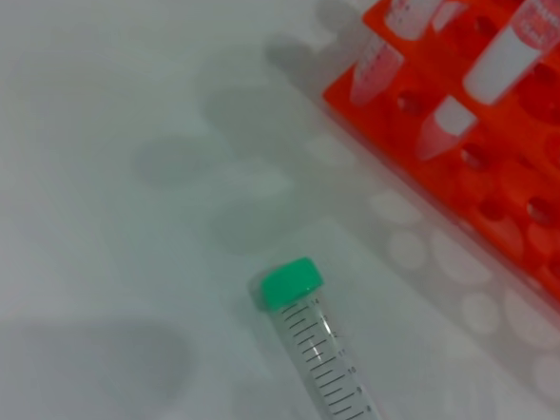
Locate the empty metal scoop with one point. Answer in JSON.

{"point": null}

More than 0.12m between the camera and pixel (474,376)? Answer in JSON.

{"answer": true}

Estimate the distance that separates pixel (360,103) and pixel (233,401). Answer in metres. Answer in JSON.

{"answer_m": 0.133}

